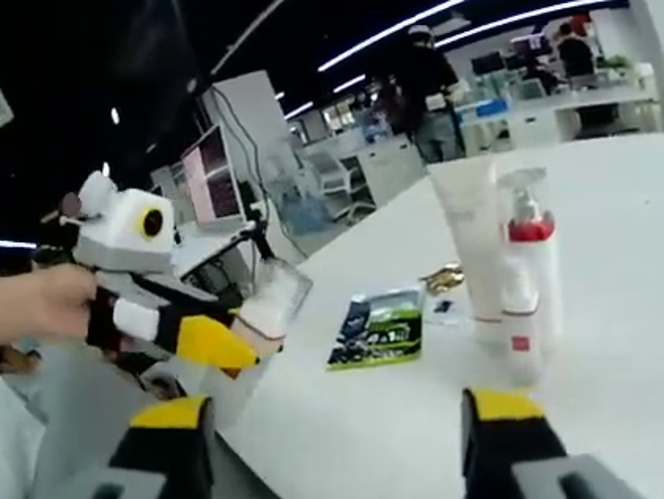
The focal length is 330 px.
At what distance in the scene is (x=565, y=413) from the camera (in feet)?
0.606

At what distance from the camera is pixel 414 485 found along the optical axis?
0.638ft

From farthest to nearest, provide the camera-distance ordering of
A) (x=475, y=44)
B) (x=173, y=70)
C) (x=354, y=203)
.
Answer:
1. (x=475, y=44)
2. (x=354, y=203)
3. (x=173, y=70)

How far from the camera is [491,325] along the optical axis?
11.37 inches

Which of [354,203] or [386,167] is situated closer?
[386,167]

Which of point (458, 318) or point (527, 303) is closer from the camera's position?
point (527, 303)

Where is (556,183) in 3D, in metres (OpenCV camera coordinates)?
(0.489, -0.145, 0.591)

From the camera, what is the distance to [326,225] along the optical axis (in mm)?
3729

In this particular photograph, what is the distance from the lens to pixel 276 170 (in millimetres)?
4432

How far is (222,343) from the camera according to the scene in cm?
17.6

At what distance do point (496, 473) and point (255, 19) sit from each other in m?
4.068

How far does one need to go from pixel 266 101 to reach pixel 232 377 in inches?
197.72

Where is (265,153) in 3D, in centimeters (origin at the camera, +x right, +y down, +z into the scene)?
(-96.0, -137.4, 453.1)

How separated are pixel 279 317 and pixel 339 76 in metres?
5.190

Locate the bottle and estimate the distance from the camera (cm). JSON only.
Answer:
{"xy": [269, 304], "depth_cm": 19.5}

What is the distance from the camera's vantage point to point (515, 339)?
220 millimetres

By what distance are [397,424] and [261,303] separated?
17.1 centimetres

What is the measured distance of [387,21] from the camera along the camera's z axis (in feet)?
12.727
